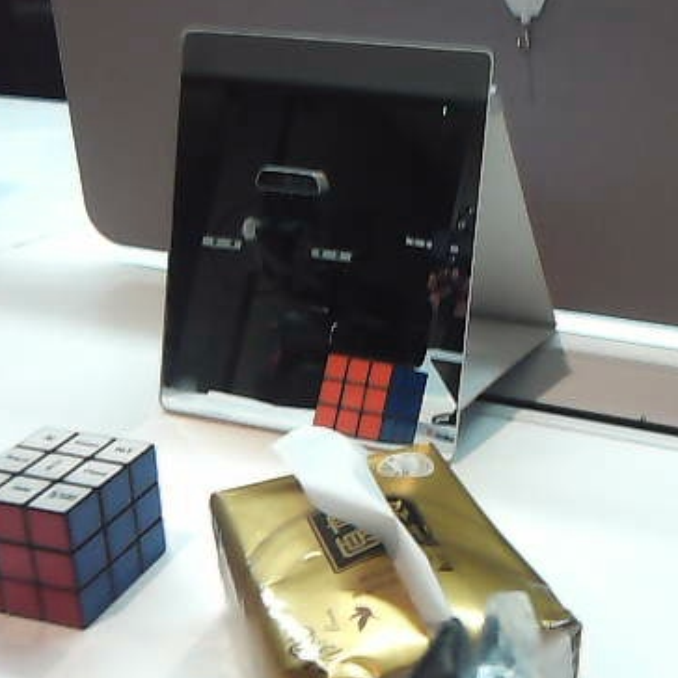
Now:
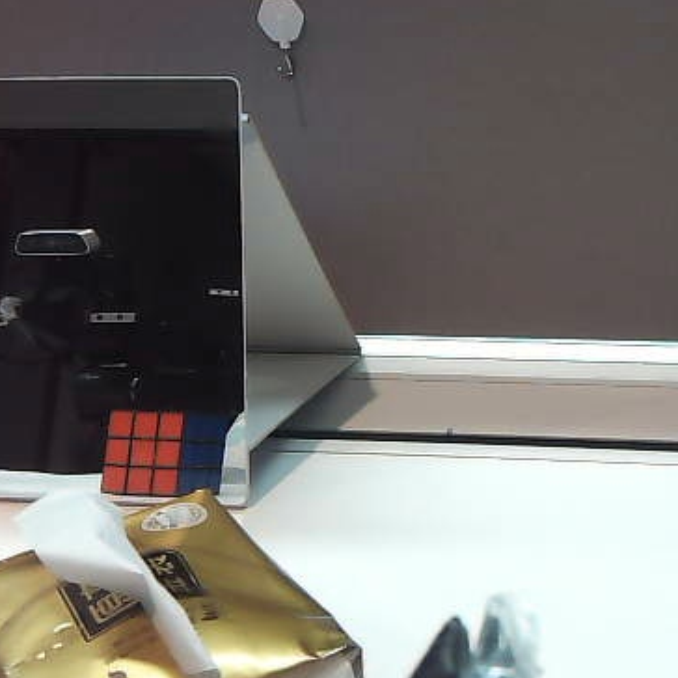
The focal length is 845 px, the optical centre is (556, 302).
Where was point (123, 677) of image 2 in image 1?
[369, 613]
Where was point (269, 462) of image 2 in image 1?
[472, 424]
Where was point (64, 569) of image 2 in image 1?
[321, 500]
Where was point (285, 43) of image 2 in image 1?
[526, 19]
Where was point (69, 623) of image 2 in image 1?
[318, 552]
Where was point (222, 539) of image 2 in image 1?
[448, 493]
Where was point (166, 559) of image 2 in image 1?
[402, 505]
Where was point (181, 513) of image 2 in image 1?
[411, 462]
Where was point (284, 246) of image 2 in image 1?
[505, 217]
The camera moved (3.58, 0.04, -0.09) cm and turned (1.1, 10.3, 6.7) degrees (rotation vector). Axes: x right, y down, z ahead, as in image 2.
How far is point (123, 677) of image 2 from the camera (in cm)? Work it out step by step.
Match in image 1: (369, 613)
Lens distortion: small
With the camera's turn undone = (369, 613) rotated by (-1.1, -10.3, -6.7) degrees = (242, 679)
Parallax in x = 242 - 123 = 119 px
Pixels from centre = 242 - 556 = -314 px
Depth = (focal length * move right - pixels from centre * move ahead) / parallax = (845 * 3.58 - (-314) * (-0.09)) / 119 = (3025.1 - 28.26) / 119 = 2996.84 / 119 = 25.2 cm
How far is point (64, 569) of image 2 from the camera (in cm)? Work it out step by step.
Match in image 1: (321, 500)
Lens distortion: small
With the camera's turn undone = (321, 500) rotated by (-1.1, -10.3, -6.7) degrees = (174, 569)
Parallax in x = 174 - 64 = 110 px
Pixels from centre = 174 - 556 = -382 px
Depth = (focal length * move right - pixels from centre * move ahead) / parallax = (845 * 3.58 - (-382) * (-0.09)) / 110 = (3025.1 - 34.38) / 110 = 2990.72 / 110 = 27.2 cm
